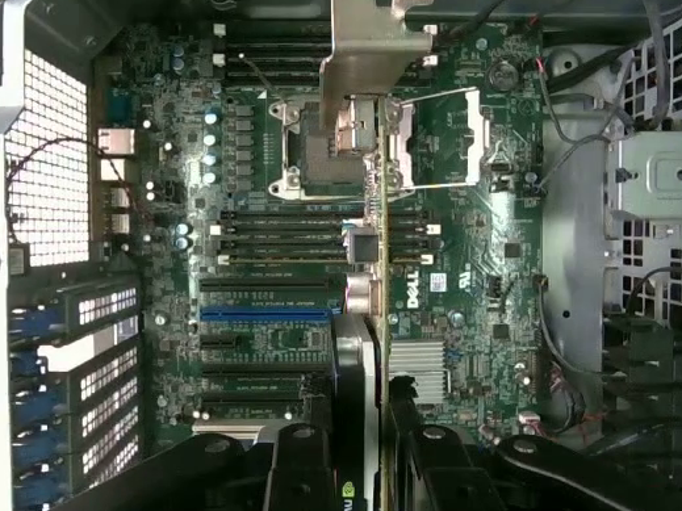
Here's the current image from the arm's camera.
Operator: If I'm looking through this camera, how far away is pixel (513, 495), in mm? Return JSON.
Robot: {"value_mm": 99}
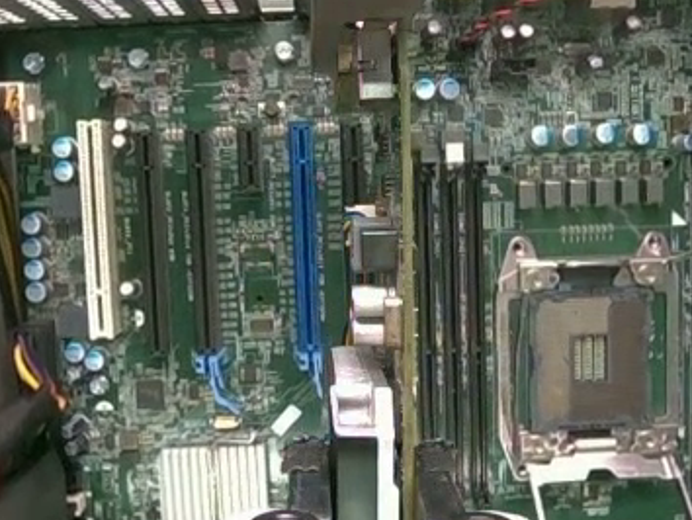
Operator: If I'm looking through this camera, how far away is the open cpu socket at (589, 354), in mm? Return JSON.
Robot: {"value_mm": 322}
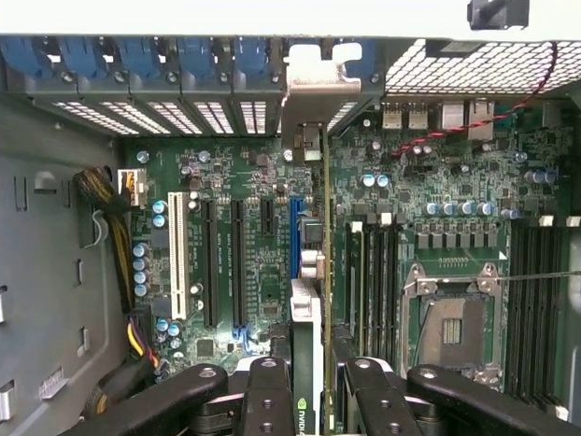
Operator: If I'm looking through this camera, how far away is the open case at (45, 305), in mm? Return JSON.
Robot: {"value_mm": 166}
